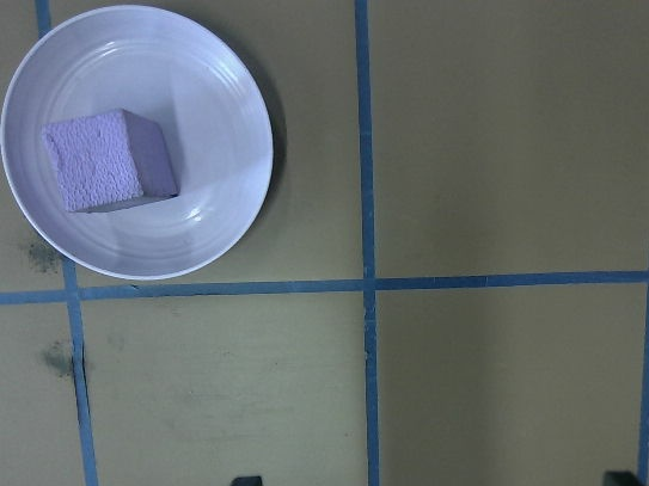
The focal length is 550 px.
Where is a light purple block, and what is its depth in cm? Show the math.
Position in the image: (110, 160)
Edges: (56, 173), (165, 147)
Apparent size = sqrt((165 - 56)**2 + (173 - 147)**2) = 112 px
True size ~ 7.9 cm
Depth = focal length * true size / apparent size = 550 * 7.9 / 112 = 38.8 cm
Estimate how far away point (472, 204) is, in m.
0.452
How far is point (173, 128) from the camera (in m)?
0.429
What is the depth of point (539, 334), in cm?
47.1
